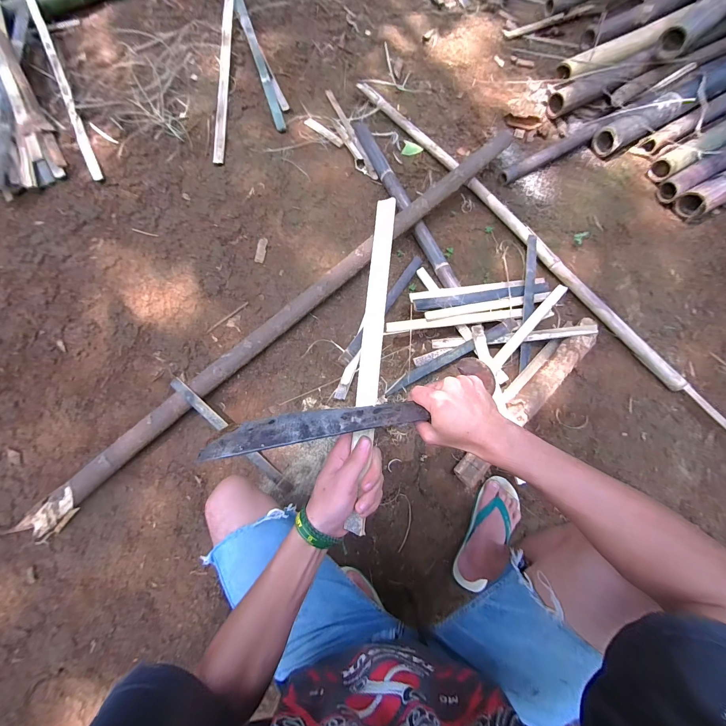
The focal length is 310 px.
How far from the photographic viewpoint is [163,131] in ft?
3.50

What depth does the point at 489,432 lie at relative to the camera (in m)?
0.36

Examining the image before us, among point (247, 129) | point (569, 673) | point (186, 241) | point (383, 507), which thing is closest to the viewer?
point (569, 673)

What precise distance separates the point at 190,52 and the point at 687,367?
1.98m

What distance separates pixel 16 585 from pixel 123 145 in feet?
4.39

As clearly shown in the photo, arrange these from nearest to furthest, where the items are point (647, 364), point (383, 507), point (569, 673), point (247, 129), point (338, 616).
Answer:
point (569, 673)
point (338, 616)
point (383, 507)
point (647, 364)
point (247, 129)

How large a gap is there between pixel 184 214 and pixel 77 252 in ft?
1.18

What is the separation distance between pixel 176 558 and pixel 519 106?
1769 mm

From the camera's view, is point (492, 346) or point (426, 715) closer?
point (426, 715)

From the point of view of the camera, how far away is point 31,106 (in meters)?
1.04

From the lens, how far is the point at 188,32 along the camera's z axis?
1.18 metres

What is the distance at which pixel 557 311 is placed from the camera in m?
0.91

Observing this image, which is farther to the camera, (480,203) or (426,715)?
(480,203)

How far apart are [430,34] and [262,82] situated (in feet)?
2.26

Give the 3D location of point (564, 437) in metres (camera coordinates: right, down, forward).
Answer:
(0.553, 0.205, 0.839)

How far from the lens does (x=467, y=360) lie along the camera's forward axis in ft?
1.49

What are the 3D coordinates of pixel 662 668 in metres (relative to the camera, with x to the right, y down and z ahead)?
(0.218, 0.223, 0.223)

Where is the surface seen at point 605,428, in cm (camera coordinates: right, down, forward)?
(66.6, 17.9, 83.8)

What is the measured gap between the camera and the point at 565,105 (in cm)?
101.7

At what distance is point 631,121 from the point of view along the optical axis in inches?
38.43

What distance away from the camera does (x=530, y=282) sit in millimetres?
921

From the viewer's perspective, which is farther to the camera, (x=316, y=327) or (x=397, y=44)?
(x=397, y=44)

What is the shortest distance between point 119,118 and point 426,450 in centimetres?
151.5
